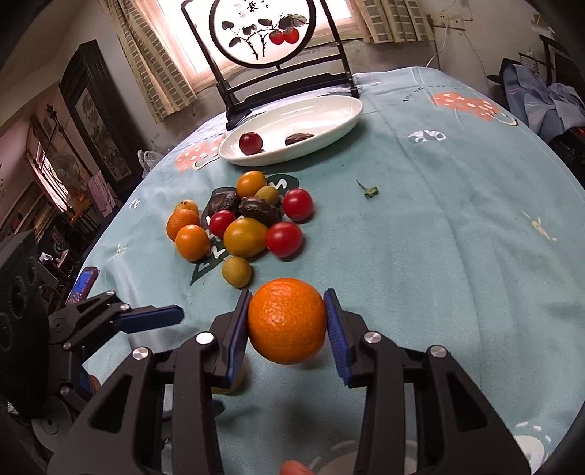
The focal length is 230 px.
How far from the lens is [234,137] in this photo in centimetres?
39.7

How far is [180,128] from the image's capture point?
50.59 inches

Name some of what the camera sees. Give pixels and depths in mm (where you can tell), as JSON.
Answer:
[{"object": "red fruit", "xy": [251, 143], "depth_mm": 325}, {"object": "orange", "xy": [287, 320], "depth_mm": 91}, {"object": "plate", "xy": [329, 124]}]

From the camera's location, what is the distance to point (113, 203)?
1536 millimetres

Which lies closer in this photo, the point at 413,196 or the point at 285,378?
the point at 285,378

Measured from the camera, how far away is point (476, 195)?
0.15 meters

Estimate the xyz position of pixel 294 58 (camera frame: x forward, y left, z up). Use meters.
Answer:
(0.869, -0.026, 0.912)

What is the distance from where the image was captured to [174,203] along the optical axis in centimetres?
35.4

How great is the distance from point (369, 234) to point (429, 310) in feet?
0.26

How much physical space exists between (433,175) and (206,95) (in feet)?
4.50

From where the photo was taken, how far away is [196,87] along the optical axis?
1046 mm

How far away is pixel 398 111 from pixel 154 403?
415 millimetres

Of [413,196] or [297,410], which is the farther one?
[413,196]

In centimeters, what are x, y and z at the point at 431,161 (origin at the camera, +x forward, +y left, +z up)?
(19.5, -15.1, 8.2)

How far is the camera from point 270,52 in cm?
42.5

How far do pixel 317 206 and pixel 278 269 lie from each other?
0.07 meters

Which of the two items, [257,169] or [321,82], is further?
[321,82]

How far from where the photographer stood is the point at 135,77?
0.83 meters
